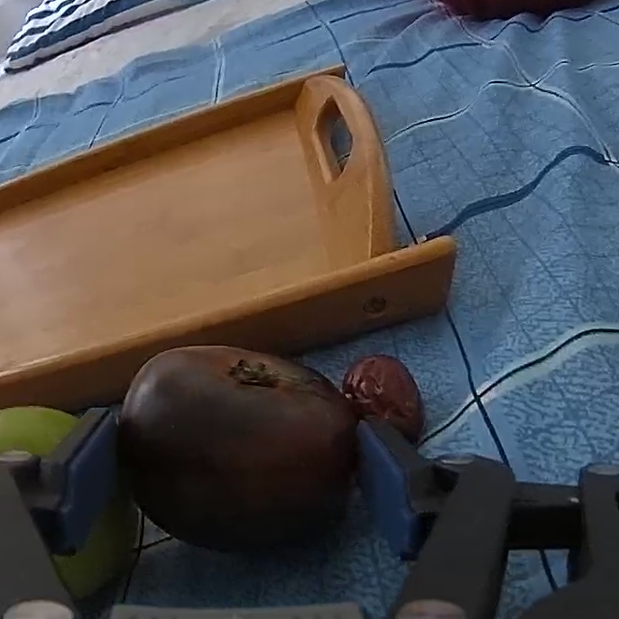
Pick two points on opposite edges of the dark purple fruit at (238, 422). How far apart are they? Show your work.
Physical size ~ 4.1 cm
Edge pixels: (230, 549), (243, 350)
Apparent size = sqrt((243 - 230)**2 + (549 - 350)**2) = 199 px
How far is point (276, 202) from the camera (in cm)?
32.8
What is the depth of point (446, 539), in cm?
7.1
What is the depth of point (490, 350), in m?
0.189
